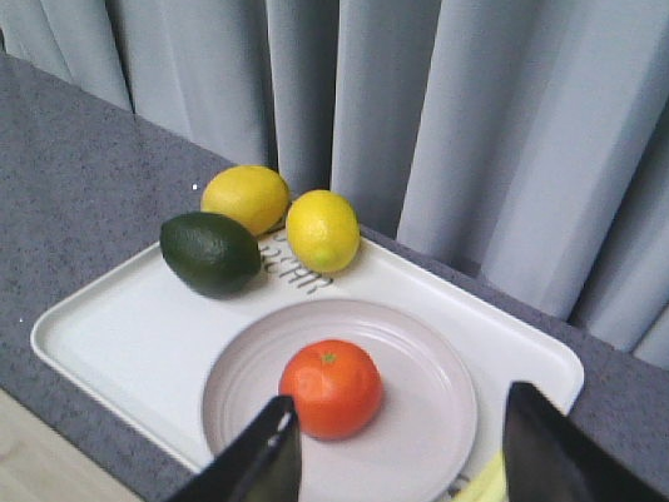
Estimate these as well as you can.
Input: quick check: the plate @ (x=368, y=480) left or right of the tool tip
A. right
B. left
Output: B
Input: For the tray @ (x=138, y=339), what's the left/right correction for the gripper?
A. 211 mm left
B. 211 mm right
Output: A
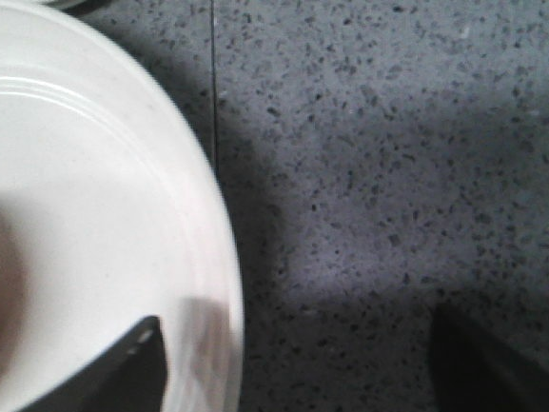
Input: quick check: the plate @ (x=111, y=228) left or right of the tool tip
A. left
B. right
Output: A
